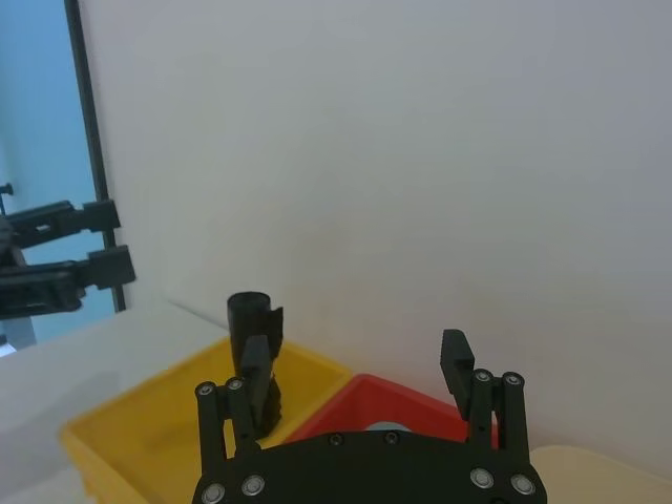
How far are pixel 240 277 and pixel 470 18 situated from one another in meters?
0.468

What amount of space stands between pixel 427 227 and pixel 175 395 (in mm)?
347

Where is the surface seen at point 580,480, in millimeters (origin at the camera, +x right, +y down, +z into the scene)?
(211, 199, 355)

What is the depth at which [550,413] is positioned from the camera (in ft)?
1.368

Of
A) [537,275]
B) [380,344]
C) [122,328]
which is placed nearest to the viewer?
[537,275]

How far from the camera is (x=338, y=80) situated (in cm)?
45.7

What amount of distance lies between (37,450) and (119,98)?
56.3 cm

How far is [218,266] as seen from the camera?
2.214ft

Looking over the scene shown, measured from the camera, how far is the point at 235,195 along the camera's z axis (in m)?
0.604

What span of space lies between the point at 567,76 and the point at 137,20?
615 millimetres

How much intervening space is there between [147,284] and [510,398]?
0.835 metres

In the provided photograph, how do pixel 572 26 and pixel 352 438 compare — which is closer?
pixel 352 438

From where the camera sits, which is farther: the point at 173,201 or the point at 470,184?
the point at 173,201

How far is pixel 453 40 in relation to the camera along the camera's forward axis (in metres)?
0.374

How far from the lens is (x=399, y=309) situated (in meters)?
0.490

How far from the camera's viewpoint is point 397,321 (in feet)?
1.634

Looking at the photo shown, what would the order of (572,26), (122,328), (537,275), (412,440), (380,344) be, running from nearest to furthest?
1. (412,440)
2. (572,26)
3. (537,275)
4. (380,344)
5. (122,328)

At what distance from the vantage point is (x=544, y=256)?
37.9 centimetres

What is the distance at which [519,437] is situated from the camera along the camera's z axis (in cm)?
12.6

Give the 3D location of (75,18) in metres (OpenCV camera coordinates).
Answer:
(-0.455, -0.405, 0.707)

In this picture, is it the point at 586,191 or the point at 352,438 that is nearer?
the point at 352,438

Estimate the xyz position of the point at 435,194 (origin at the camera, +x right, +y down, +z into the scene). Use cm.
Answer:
(10.0, -5.9, 42.7)

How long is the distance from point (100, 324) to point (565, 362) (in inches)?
26.07
